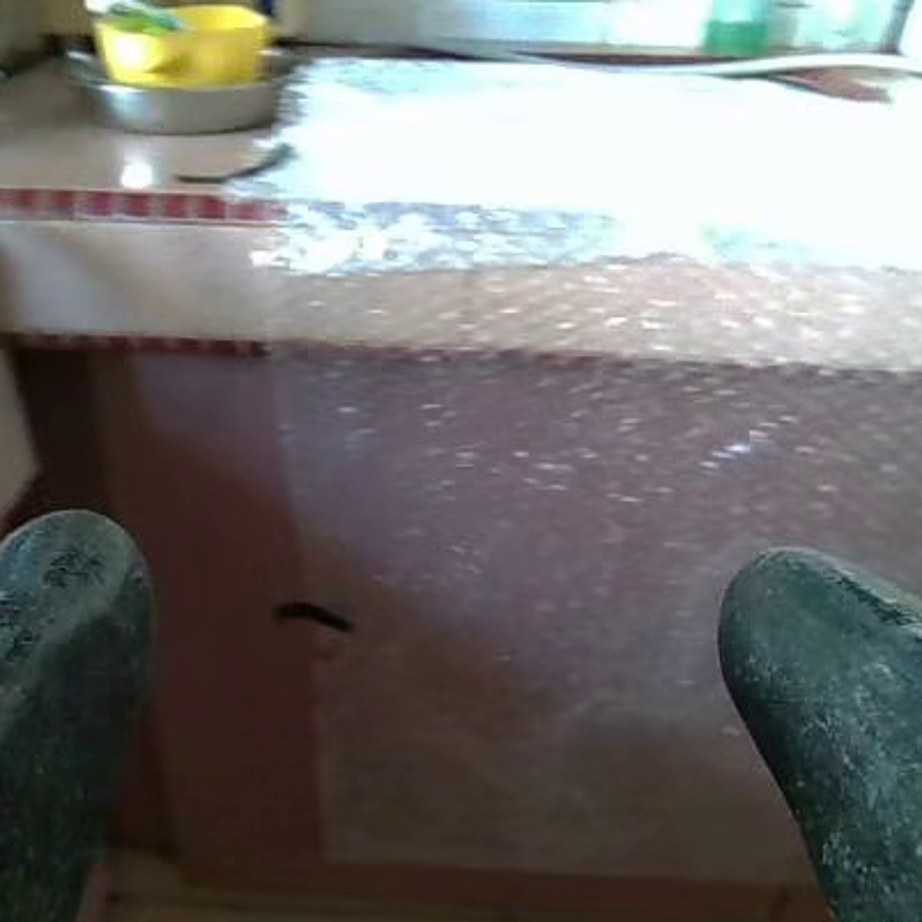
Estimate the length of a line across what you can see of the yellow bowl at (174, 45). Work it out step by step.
Physical size ~ 10.4 cm
Opposite edges: (97, 45), (265, 45)
Apparent size = 265 - 97 = 168 px
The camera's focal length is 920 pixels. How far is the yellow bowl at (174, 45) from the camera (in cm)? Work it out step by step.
Depth = focal length * physical size / apparent size = 920 * 10.4 / 168 = 57.0 cm
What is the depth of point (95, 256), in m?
0.477
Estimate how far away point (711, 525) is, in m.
0.537
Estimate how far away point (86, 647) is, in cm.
8.0
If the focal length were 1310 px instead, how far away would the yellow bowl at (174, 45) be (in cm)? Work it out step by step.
Depth = focal length * physical size / apparent size = 1310 * 10.4 / 168 = 81.1 cm
